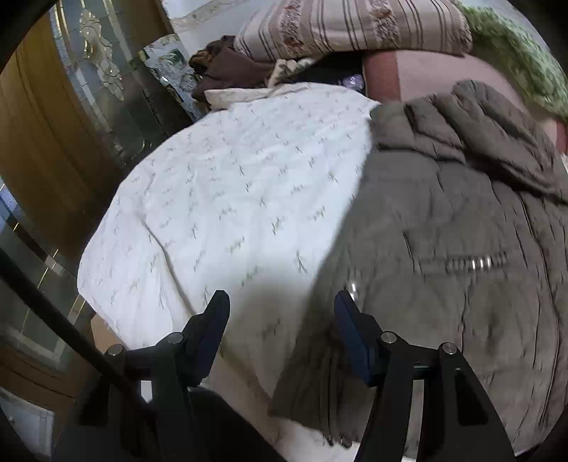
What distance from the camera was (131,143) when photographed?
71.9 centimetres

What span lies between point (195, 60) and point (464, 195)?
100.3 centimetres

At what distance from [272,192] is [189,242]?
0.133 m

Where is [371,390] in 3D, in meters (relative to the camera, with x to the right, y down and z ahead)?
(0.060, 0.104, 0.112)

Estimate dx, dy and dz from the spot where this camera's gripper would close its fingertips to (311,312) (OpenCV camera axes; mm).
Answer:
(24, 28, 42)

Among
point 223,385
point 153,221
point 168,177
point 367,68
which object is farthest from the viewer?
point 367,68

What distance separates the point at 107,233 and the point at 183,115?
83.7 cm

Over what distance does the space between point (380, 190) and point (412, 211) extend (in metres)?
0.045

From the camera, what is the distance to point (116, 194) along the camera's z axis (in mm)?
407

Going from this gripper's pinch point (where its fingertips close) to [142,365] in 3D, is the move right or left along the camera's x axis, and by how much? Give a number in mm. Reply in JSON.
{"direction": "left", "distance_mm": 52}

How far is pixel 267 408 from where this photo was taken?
140 mm

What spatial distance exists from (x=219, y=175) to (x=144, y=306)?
0.254 m

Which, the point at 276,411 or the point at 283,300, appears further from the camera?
the point at 283,300

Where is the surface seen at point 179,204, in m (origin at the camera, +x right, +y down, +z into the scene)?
(-0.179, -0.056, 0.344)

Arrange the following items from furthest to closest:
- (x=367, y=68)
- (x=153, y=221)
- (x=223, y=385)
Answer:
1. (x=367, y=68)
2. (x=153, y=221)
3. (x=223, y=385)

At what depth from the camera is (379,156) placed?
0.916ft

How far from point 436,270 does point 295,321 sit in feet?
0.446

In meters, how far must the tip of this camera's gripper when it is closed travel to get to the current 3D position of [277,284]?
0.080

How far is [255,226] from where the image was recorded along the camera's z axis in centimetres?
26.5

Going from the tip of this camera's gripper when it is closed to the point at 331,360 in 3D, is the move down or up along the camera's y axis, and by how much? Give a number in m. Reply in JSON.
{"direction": "down", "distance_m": 0.053}

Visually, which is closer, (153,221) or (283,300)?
(283,300)

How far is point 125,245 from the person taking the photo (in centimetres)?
29.9

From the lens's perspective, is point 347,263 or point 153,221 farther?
point 153,221

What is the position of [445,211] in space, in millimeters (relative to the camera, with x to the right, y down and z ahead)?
(179, -27, 191)

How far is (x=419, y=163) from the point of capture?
246 mm

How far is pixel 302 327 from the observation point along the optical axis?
16.9 centimetres

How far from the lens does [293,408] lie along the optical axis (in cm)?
12.0
